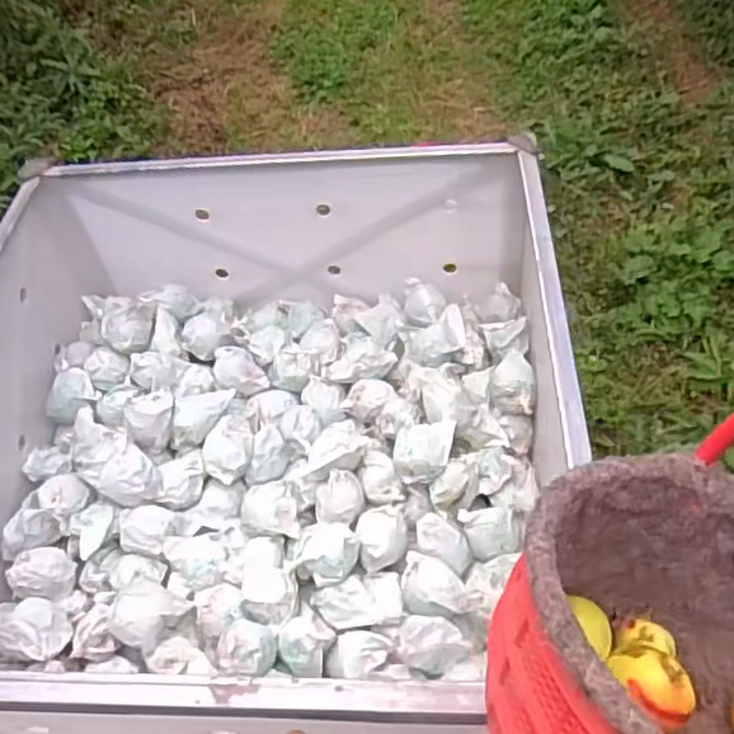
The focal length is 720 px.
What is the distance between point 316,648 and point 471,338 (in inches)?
26.92

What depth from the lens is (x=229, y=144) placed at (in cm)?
266.5

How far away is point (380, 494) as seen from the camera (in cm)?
135.2

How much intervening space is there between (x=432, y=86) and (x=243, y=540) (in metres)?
2.067

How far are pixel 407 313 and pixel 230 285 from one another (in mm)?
429

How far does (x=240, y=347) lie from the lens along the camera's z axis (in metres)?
1.541

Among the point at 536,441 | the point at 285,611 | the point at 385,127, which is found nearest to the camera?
the point at 285,611

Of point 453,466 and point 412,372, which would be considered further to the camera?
point 412,372

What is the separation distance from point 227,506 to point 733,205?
1734mm

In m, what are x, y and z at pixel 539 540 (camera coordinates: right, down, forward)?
(0.119, 0.120, 0.495)

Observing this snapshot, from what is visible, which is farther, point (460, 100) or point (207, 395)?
point (460, 100)

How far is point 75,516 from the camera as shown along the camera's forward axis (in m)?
1.325

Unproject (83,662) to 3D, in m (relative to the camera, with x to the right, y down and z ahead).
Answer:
(-0.475, 0.494, 1.199)

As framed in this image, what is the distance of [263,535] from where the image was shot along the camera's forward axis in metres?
1.276

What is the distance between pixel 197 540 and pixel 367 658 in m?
0.377

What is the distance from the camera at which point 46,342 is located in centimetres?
145.8

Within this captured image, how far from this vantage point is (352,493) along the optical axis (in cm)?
133.0

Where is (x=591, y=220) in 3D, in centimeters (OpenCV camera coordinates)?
(69.5, -45.5, 222.1)

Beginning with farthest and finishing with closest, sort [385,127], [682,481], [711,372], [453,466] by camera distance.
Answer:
1. [385,127]
2. [711,372]
3. [453,466]
4. [682,481]

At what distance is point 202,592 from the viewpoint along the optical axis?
1.246 metres

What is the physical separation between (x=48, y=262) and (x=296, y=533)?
748 mm

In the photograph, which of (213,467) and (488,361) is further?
(488,361)

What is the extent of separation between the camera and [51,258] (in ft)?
4.791
